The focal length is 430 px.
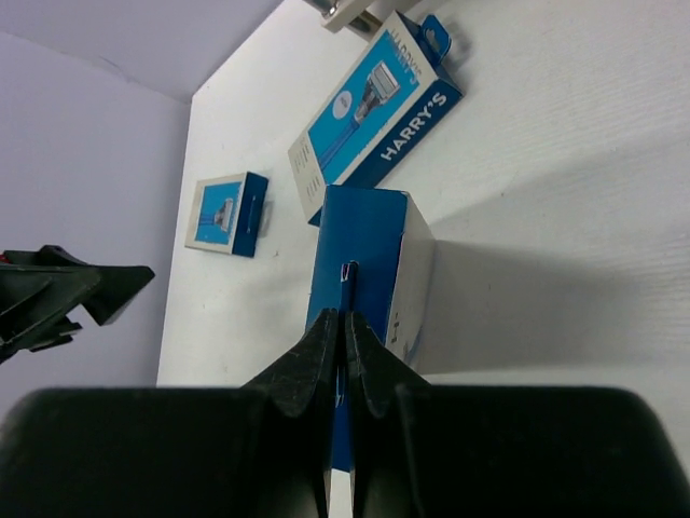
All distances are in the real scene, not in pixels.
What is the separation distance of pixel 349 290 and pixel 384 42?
0.31 metres

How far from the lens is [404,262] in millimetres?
179

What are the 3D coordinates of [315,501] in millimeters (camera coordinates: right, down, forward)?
(-5, 43, 74)

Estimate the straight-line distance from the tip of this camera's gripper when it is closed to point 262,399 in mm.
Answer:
110

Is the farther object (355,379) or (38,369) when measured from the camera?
(38,369)

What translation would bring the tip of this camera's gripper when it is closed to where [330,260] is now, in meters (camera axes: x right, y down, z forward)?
(-0.002, -0.018, 0.019)

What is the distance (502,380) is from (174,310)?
667mm

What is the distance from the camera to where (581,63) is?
0.28 meters

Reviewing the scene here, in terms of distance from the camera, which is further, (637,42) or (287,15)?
(287,15)

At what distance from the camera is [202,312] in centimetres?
69.3

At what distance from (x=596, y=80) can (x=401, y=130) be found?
14.7 centimetres

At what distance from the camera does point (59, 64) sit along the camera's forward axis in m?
0.80

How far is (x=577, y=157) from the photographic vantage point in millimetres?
271

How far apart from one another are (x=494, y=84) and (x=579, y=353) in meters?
0.21

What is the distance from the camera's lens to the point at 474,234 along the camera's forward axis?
32.1cm

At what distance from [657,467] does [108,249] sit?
920 millimetres

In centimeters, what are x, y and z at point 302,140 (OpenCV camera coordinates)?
(-4.5, -13.0, 47.2)

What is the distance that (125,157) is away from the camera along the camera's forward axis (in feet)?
2.82

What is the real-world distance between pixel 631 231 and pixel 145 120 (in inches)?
36.19

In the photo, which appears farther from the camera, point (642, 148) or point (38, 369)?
point (38, 369)

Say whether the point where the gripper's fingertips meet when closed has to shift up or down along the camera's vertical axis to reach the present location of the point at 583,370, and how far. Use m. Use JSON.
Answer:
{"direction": "down", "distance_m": 0.048}

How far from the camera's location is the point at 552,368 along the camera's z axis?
0.857 feet

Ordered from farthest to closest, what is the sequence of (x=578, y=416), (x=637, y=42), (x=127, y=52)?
(x=127, y=52) → (x=637, y=42) → (x=578, y=416)

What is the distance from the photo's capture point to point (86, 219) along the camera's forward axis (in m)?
0.80

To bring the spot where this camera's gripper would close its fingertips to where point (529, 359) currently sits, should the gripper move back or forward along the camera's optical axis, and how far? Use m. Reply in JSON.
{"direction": "forward", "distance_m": 0.123}

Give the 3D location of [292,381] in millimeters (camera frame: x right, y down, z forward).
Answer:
(-10, 24, 82)

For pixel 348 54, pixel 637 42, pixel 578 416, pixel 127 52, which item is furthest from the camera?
pixel 127 52
